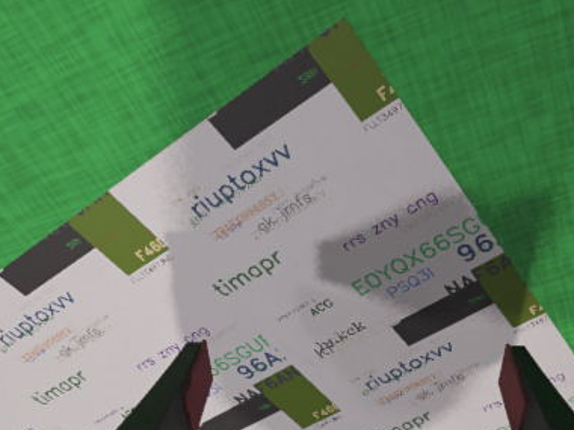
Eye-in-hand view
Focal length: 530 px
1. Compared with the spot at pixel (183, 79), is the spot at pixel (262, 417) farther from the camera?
Yes.
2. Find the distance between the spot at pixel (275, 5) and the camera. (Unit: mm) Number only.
124
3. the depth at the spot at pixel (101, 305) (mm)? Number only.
177
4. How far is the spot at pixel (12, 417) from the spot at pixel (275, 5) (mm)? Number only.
177
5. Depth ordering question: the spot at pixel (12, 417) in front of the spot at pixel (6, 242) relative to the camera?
No.
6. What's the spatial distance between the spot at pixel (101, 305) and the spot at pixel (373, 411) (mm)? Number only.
99
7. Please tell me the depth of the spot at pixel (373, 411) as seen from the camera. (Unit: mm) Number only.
190
